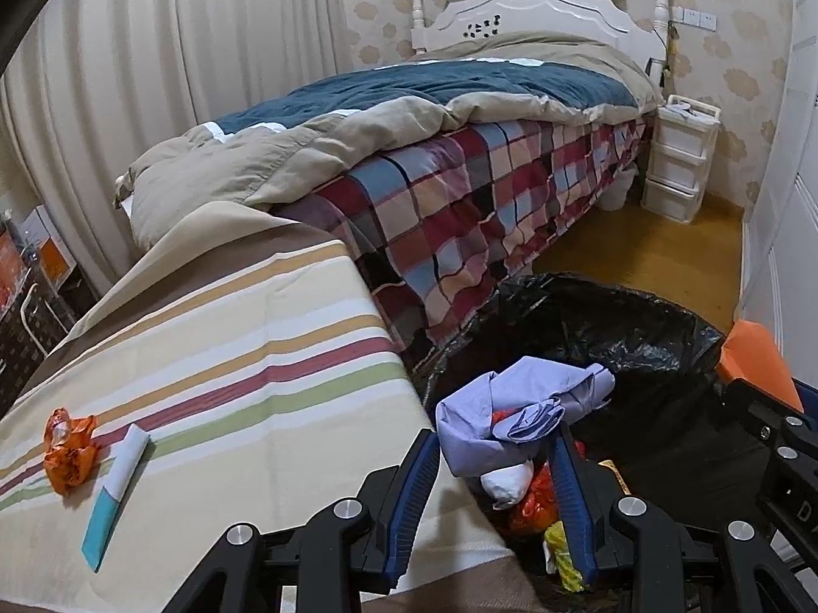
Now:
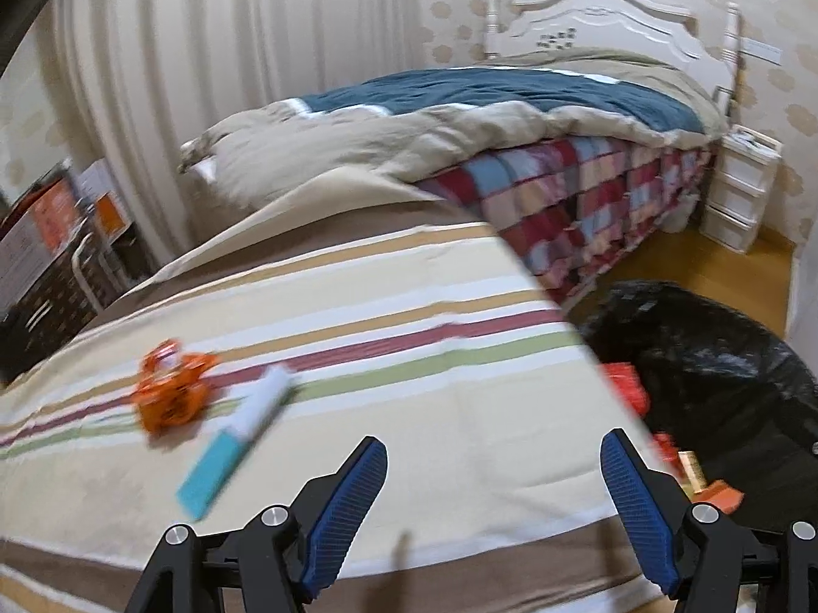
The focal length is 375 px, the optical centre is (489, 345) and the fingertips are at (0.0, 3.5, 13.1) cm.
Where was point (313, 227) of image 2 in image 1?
[188, 269]
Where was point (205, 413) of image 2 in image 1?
[96, 472]
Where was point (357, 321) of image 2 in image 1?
[206, 369]
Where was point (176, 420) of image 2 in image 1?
[74, 481]
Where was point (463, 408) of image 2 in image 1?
[274, 462]
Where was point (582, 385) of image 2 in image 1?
[397, 427]
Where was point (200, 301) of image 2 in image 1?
[102, 356]
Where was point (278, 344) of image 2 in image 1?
[147, 400]
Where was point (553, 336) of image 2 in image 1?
[376, 370]
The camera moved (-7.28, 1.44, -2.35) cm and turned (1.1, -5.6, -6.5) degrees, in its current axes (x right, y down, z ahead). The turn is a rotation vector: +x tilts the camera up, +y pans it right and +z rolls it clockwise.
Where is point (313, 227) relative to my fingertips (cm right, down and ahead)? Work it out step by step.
In image 1: (188, 269)
Lens distortion: too large to triangulate
Depth by eye ≈ 28.0 cm
Right of the camera ≈ -14.8 cm
Down from the camera ≈ -9.9 cm
Offset = (right, down, depth) − fingertips = (-14.8, -9.9, 28.0) − (0.0, 3.5, 13.1) = (-14.8, -13.4, 14.9) cm
Between the fingers? no
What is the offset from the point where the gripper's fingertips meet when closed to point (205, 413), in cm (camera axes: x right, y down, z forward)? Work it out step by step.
In image 1: (96, 472)
Lens distortion: too large to triangulate
Depth by eye ≈ 16.5 cm
Right of the camera ≈ -16.1 cm
Down from the camera ≈ 3.8 cm
Offset = (right, down, depth) − fingertips = (-16.1, 3.8, 16.5) − (0.0, 3.5, 13.1) = (-16.1, 0.3, 3.4) cm
Between the fingers? no
